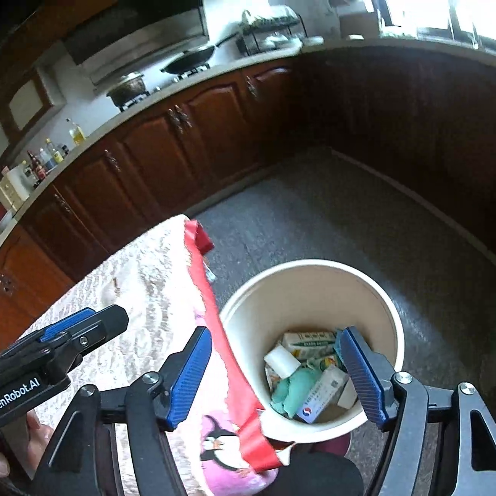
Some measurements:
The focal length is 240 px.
Prompt: which one is more distant the white bottle located at 281,362 or the cream round bin located at 392,316
A: the white bottle
B: the cream round bin
Response: A

Prompt: Test: the white bottle located at 281,362 width greater than 4 centimeters?
A: No
B: Yes
Response: B

Prompt: Q: distance between the cream round bin located at 392,316 and the white bottle located at 281,362?
A: 11 centimeters
B: 51 centimeters
C: 5 centimeters
D: 23 centimeters
Response: D

